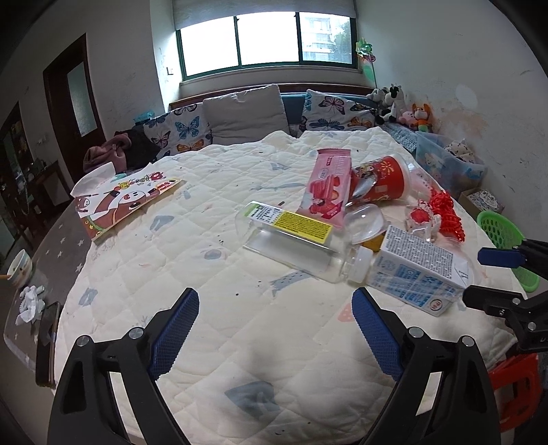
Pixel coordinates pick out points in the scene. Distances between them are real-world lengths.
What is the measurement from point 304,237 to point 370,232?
0.278 ft

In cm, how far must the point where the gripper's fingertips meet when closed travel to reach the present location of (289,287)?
11.4

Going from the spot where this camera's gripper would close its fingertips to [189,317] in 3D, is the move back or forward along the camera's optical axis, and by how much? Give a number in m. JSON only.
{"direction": "back", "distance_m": 0.034}

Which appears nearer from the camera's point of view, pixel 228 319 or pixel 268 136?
pixel 228 319

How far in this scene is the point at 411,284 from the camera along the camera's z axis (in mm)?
181

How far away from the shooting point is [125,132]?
1380 millimetres

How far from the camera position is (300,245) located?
286 millimetres

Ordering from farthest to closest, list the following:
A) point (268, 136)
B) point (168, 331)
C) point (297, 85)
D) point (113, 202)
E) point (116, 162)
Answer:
point (297, 85) → point (116, 162) → point (268, 136) → point (113, 202) → point (168, 331)

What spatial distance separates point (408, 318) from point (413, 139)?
140.4 centimetres

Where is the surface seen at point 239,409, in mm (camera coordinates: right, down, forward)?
(-31, 160, 140)

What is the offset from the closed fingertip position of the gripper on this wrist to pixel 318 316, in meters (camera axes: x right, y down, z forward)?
(0.048, 0.054, 0.077)

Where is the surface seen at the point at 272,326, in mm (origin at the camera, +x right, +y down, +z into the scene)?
(-1, 97, 204)

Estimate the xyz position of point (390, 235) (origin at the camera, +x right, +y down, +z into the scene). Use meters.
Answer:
(0.120, 0.002, 0.194)

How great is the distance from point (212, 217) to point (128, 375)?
32.0cm

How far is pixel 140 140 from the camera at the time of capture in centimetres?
139.3

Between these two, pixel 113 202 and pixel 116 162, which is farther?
pixel 116 162

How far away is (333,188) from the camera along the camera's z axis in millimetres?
289

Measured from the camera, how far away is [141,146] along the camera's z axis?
140.1 centimetres

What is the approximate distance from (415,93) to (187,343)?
194.1 cm

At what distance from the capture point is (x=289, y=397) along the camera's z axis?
14.8 centimetres

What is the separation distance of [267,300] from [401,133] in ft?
5.191

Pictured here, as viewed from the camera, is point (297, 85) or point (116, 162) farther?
point (297, 85)

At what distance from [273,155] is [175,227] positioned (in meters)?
0.308

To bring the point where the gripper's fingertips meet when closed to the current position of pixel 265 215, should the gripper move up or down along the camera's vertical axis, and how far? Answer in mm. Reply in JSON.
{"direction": "up", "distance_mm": 56}

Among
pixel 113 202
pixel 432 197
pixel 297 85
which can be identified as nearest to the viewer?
pixel 432 197

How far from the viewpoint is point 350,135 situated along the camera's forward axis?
1.948 ft

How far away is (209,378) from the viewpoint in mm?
163
